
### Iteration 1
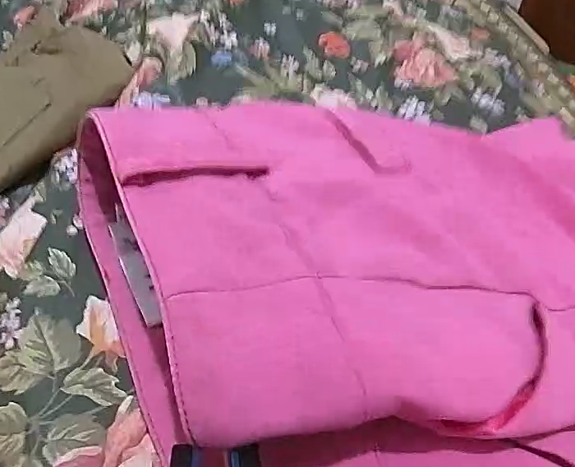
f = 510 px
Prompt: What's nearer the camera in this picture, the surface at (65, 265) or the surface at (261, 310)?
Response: surface at (261, 310)

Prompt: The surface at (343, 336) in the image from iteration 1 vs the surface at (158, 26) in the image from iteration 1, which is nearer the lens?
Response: surface at (343, 336) in the image from iteration 1


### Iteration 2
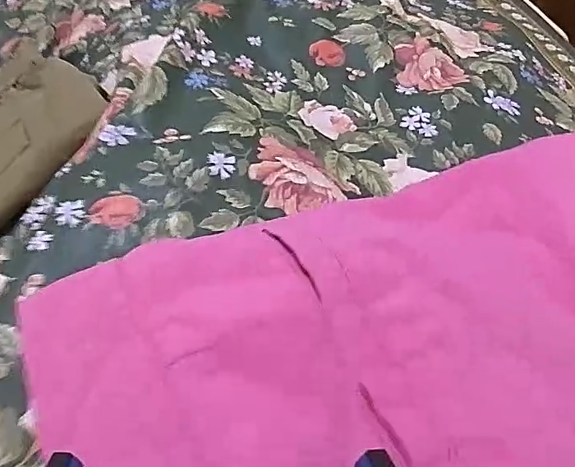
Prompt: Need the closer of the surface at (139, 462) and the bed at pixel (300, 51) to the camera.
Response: surface at (139, 462)


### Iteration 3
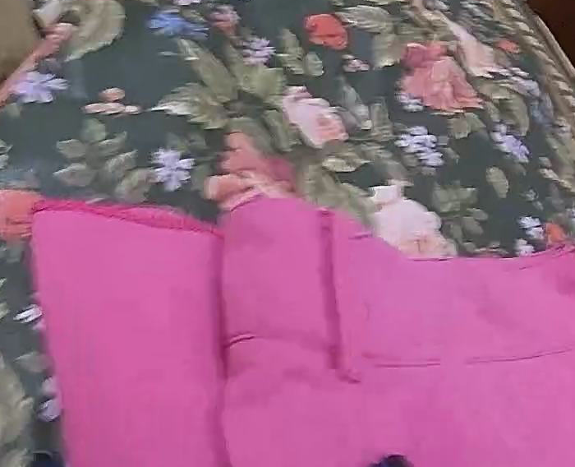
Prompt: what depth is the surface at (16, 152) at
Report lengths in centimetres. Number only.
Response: 14.9

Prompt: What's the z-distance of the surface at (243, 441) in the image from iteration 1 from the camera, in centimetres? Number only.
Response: 11.0

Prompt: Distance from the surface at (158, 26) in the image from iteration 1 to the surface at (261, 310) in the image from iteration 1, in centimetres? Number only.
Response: 28.7

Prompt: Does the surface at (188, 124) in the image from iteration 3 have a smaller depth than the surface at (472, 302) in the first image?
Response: No.

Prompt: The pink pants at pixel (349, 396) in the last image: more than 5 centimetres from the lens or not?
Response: Yes.

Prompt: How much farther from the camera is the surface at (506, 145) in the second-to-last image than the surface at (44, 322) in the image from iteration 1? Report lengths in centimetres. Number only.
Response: 12.3

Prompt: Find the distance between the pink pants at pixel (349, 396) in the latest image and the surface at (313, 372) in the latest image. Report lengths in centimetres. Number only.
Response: 1.1

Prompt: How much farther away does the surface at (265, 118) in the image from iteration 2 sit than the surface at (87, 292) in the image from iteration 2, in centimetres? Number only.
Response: 11.7

